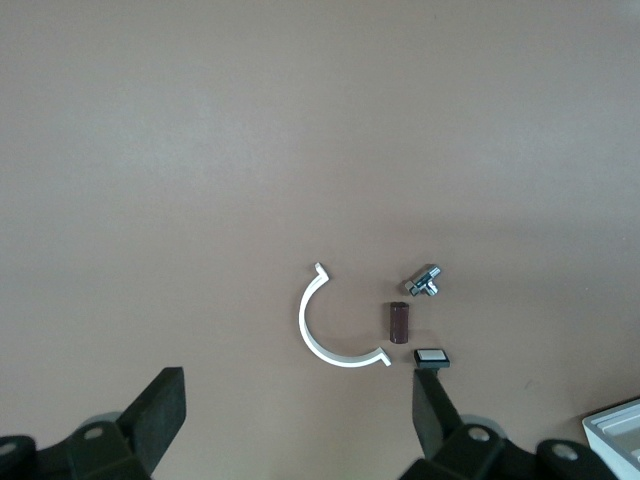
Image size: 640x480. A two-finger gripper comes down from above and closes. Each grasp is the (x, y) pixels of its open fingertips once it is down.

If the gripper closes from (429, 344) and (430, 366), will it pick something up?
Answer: Yes

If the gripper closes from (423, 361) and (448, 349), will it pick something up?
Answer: No

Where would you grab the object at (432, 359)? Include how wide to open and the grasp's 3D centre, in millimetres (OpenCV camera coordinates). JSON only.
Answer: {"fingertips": [[411, 356], [448, 354]], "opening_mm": 61, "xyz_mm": [175, 182, 632]}

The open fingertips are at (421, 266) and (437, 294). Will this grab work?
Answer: Yes

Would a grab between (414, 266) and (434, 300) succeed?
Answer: Yes

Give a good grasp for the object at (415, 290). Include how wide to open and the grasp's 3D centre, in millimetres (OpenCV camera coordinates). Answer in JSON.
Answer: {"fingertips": [[414, 268], [434, 298]], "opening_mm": 60, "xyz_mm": [162, 62, 616]}

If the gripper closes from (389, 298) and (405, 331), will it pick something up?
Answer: No

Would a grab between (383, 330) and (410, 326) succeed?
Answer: Yes

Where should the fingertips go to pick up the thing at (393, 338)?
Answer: [[383, 320], [411, 320]]

